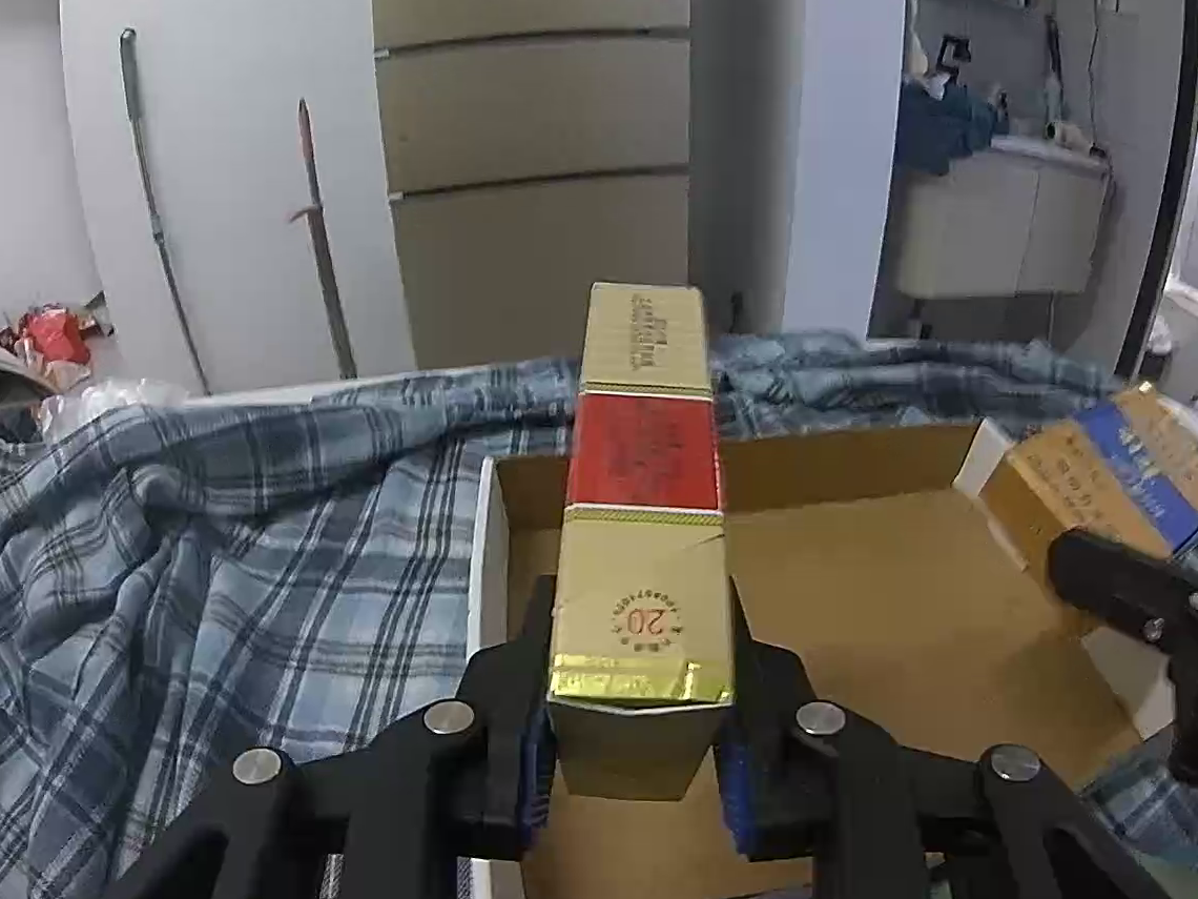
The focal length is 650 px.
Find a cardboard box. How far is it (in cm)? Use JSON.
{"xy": [643, 640], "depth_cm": 7.8}
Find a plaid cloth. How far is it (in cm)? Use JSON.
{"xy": [164, 593], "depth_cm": 20.8}
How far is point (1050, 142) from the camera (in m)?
1.417
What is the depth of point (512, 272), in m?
1.090
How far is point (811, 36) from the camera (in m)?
1.037
